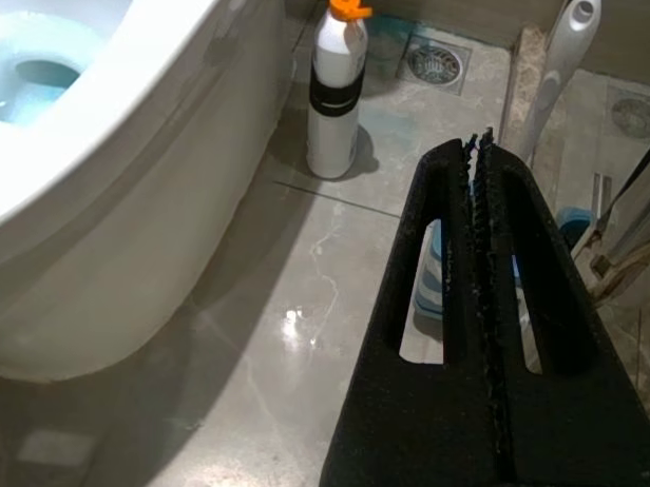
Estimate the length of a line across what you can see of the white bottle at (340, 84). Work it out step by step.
Actual size ≈ 5.6 cm
Edges: (310, 81), (360, 87)
Size in pixels = √((360 - 310)² + (87 - 81)²) = 50 px
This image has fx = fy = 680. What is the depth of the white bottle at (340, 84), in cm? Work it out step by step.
Distance from the camera = focal length · actual size / size in pixels = 680 · 5.6 / 50 = 76.2 cm
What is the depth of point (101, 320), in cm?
65.4
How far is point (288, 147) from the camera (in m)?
0.907
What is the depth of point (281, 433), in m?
0.708
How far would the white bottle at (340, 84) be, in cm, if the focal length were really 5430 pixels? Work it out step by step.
Distance from the camera = focal length · actual size / size in pixels = 5430 · 5.6 / 50 = 608.2 cm
